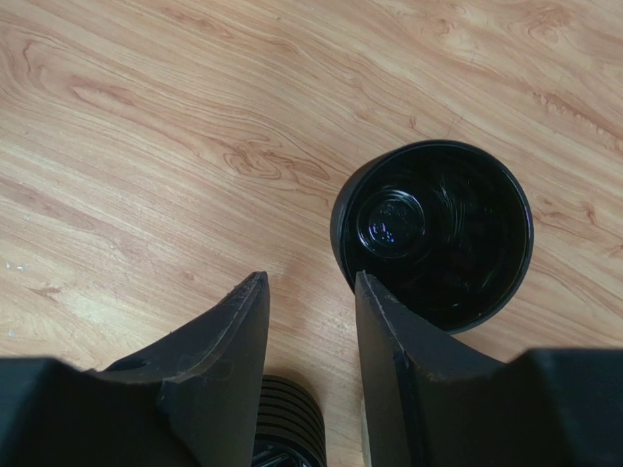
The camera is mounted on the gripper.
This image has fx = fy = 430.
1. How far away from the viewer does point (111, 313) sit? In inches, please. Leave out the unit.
13.3
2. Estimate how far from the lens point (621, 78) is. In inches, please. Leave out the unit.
13.1
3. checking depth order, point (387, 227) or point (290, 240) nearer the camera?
point (387, 227)
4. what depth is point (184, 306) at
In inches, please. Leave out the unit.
13.4
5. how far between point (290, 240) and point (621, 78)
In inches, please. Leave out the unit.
11.4
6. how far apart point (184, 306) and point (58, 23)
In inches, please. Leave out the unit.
9.2
